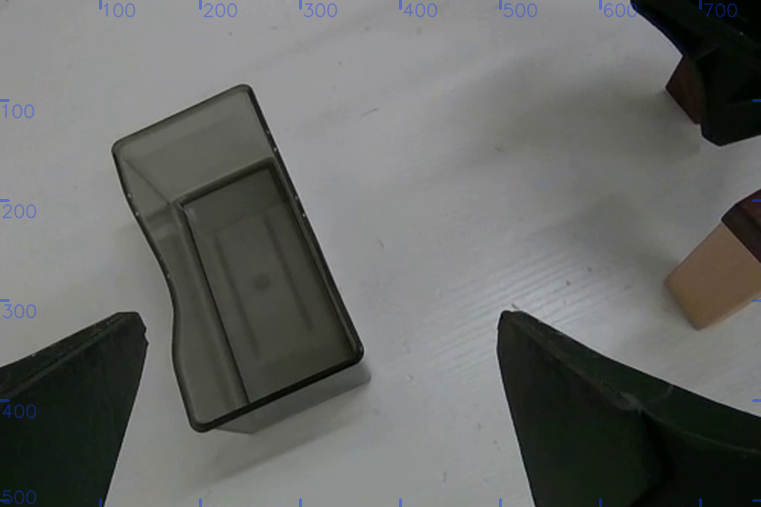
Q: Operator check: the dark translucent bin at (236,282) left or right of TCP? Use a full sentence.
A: With respect to the fingers, the dark translucent bin at (236,282) is located on the left.
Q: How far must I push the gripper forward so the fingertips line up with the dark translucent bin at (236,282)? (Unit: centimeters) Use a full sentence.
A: Along where the gripper points, the separation between its tips and the dark translucent bin at (236,282) is 12.2 cm.
